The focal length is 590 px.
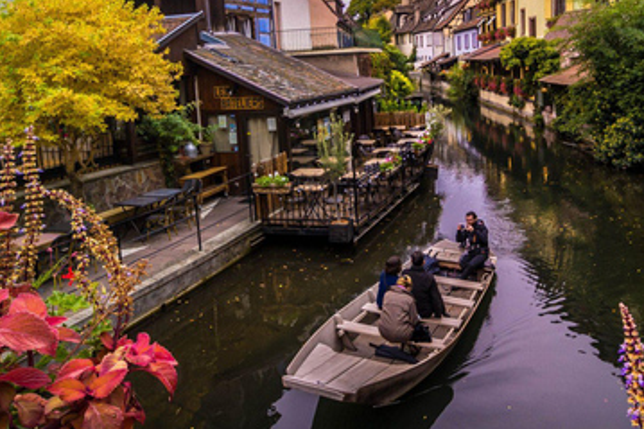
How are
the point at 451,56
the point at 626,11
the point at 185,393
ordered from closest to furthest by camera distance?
the point at 185,393 < the point at 626,11 < the point at 451,56

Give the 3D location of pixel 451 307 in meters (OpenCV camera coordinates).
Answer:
(2.12, 1.47, 9.81)

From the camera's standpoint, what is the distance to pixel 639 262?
41.9ft

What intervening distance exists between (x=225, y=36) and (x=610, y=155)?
50.8 ft

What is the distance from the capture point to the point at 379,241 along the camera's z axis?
1511cm

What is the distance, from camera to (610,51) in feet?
68.6

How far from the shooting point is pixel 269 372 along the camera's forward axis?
9.30 metres

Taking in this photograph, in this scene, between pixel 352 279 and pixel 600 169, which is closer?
pixel 352 279

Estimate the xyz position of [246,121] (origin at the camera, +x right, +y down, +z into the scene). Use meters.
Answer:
(-2.29, -2.92, 17.72)

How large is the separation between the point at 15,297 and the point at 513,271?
39.3 ft

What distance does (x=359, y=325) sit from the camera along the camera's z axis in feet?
28.5

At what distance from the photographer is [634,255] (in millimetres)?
13224

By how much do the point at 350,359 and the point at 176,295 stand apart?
4.86m

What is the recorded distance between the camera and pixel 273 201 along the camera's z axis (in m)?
14.7

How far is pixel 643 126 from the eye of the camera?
69.4 ft

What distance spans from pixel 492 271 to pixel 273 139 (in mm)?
9126

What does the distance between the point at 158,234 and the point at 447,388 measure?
789 centimetres

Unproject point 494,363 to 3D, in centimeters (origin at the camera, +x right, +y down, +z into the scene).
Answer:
(262, 220, 920)

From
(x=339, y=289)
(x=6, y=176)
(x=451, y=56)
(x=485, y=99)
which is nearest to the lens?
(x=6, y=176)

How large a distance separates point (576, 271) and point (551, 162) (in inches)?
504

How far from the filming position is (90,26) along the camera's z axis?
37.2 feet

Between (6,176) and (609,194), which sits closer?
(6,176)
